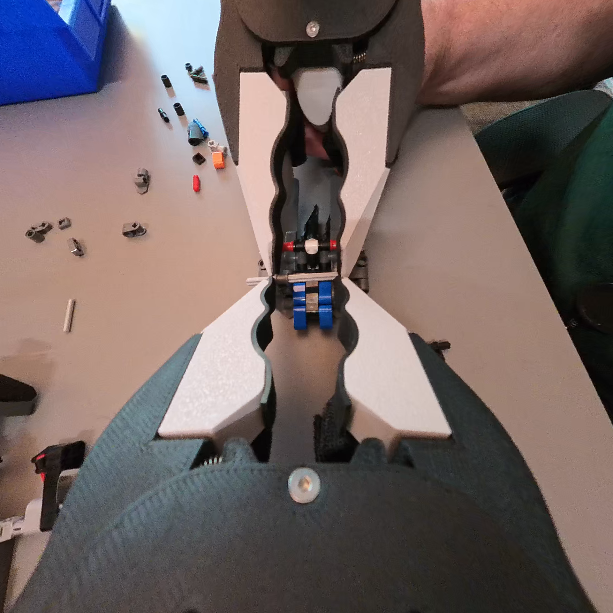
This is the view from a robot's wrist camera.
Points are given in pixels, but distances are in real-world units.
distance from point column 112, row 344 to point column 382, row 48: 8.8 inches.
point column 441, row 174 ↔ point column 101, row 13 distance: 14.8 inches.
viewer distance to point column 441, row 174: 8.5 inches.
point column 382, row 48 or point column 576, row 223 nearer camera: Point column 382, row 48.
closest between point column 101, row 13 and point column 172, row 563: Point column 172, row 563.
closer to viewer point column 450, row 423 vs point column 112, row 344: Point column 450, row 423.
